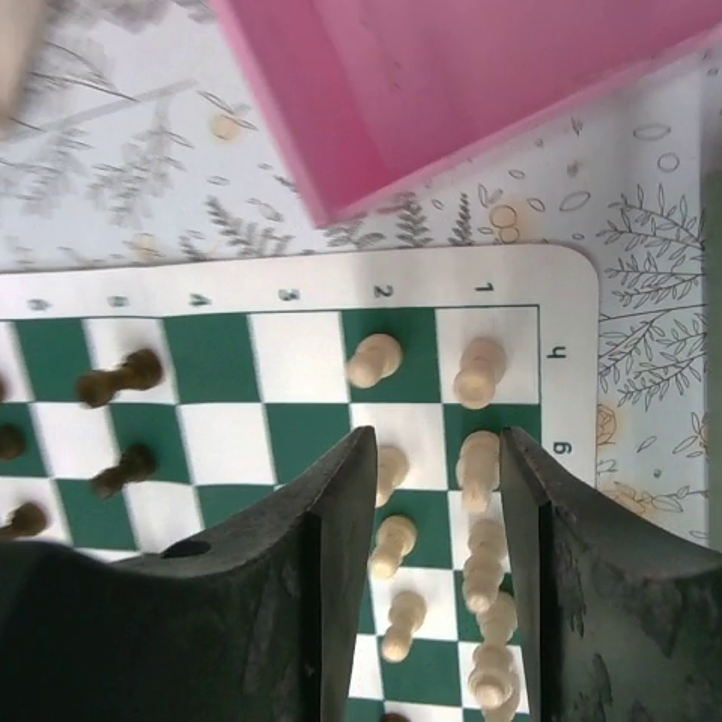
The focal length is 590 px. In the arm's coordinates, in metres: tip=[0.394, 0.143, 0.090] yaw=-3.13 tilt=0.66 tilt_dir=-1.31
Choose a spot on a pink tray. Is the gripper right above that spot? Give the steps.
Pink tray: at (379, 91)
Spot straight below the gripper: (465, 388)
Offset right in the image ≈ -0.031 m
Offset up in the image ≈ 0.098 m
Image right, in the arm's axes = (cos(yaw), sin(yaw)) = (cos(-3.13), sin(-3.13)) = (-1.000, -0.012)
Image up, in the arm's axes = (-sin(yaw), cos(yaw)) = (0.012, -1.000)
Move = offset right × image right + offset up × image up = -0.031 × (-1.000, -0.012) + 0.098 × (0.012, -1.000) = (0.032, -0.098) m
Target = tip + move = (0.394, 0.143) + (0.032, -0.098) = (0.426, 0.045) m
Distance to move = √(0.032² + (-0.098)²) = 0.103 m
Lined up (within 0.02 m)? 0.103 ≥ 0.02, so no
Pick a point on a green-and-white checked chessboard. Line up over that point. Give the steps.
Green-and-white checked chessboard: at (251, 337)
Spot straight below the gripper: (465, 388)
Offset right in the image ≈ -0.089 m
Offset up in the image ≈ 0.012 m
Image right, in the arm's axes = (cos(yaw), sin(yaw)) = (cos(-3.13), sin(-3.13)) = (-1.000, -0.012)
Image up, in the arm's axes = (-sin(yaw), cos(yaw)) = (0.012, -1.000)
Move = offset right × image right + offset up × image up = -0.089 × (-1.000, -0.012) + 0.012 × (0.012, -1.000) = (0.089, -0.011) m
Target = tip + move = (0.394, 0.143) + (0.089, -0.011) = (0.483, 0.132) m
Distance to move = √(0.089² + (-0.011)²) = 0.090 m
Lined up before the move (within 0.02 m)? 0.090 ≥ 0.02, so no
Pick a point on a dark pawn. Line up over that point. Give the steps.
Dark pawn: at (142, 372)
Spot straight below the gripper: (465, 388)
Offset right in the image ≈ -0.132 m
Offset up in the image ≈ 0.000 m
Image right, in the arm's axes = (cos(yaw), sin(yaw)) = (cos(-3.13), sin(-3.13)) = (-1.000, -0.012)
Image up, in the arm's axes = (-sin(yaw), cos(yaw)) = (0.012, -1.000)
Move = offset right × image right + offset up × image up = -0.132 × (-1.000, -0.012) + 0.000 × (0.012, -1.000) = (0.132, 0.002) m
Target = tip + move = (0.394, 0.143) + (0.132, 0.002) = (0.526, 0.145) m
Distance to move = √(0.132² + 0.002²) = 0.132 m
Lined up before the move (within 0.02 m)? 0.132 ≥ 0.02, so no
